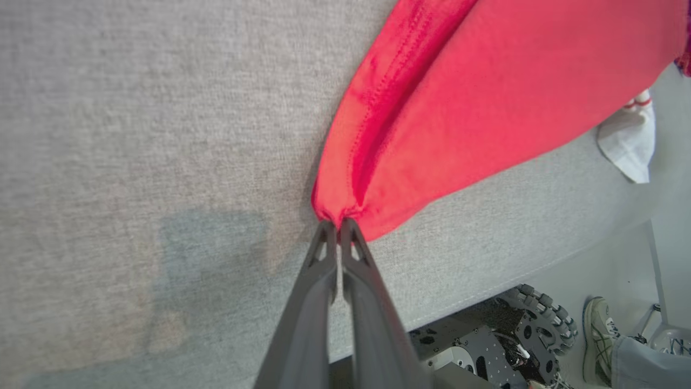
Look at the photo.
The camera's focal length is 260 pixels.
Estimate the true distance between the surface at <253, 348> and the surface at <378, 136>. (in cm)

11.2 cm

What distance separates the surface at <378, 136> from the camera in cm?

13.0 cm

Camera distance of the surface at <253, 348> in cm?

11.3 cm

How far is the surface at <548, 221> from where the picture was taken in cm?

20.7 cm

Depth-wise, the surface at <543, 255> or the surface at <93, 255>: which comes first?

the surface at <93, 255>

